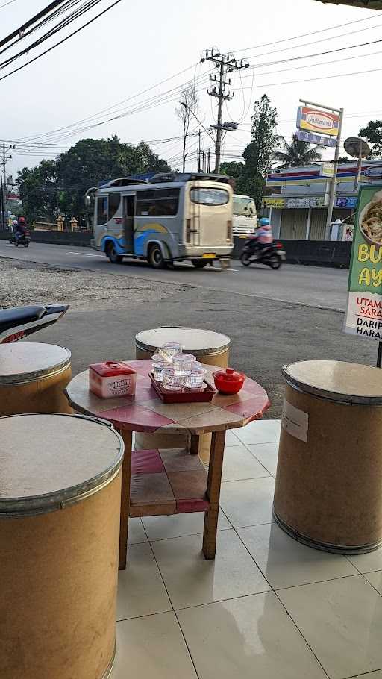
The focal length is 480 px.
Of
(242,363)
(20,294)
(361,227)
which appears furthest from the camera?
(20,294)

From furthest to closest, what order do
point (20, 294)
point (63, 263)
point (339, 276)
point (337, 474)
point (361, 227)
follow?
point (63, 263)
point (339, 276)
point (20, 294)
point (361, 227)
point (337, 474)

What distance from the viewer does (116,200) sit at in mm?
17719

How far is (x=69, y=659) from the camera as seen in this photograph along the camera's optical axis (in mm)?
1527

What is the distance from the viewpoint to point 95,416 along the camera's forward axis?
206cm

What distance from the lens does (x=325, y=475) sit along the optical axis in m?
2.44

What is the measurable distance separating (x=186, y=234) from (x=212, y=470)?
13687 mm

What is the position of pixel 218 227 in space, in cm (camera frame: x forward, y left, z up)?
(1609, -91, 371)

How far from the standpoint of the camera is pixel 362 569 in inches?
94.8

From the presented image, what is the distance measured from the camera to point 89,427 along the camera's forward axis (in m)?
1.84

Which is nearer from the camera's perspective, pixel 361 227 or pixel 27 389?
pixel 27 389

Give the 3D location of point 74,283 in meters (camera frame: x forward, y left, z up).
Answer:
(12.99, 3.12, 1.51)

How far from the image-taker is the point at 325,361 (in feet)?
9.42

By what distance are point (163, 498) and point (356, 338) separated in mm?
5502

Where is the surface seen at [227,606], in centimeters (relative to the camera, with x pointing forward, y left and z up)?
(214, -16, -119)

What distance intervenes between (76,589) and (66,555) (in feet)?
0.45

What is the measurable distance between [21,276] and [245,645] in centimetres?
1348

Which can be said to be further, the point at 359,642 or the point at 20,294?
the point at 20,294

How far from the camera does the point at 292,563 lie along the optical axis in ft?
8.01

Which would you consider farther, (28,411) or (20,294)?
(20,294)

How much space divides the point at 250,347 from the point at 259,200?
32.6 m

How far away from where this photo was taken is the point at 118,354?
6.21m

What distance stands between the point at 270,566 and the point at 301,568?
15 centimetres
